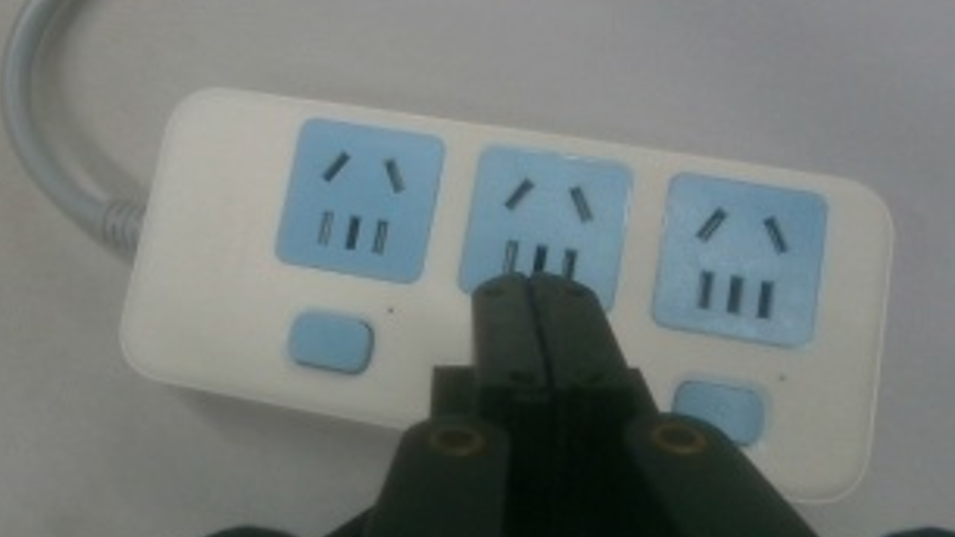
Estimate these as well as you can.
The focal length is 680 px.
[request] How wide does the hand have to open to take the blue button at <329, 335>?
A. 103 mm
B. 12 mm
C. 50 mm
D. 25 mm
[reply] B
[request] How far is the blue button at <329, 335> from where the picture was taken?
A. 265 mm
B. 82 mm
C. 147 mm
D. 46 mm
[reply] C
[request] How far would I have to move to get from the blue button at <329, 335> to the white power strip at <338, 213> in a straight line?
A. 10 mm
B. 16 mm
C. 27 mm
D. 45 mm
[reply] C
[request] What's the overall length of the blue button at <329, 335>? Use millimeters.
[reply] 18 mm
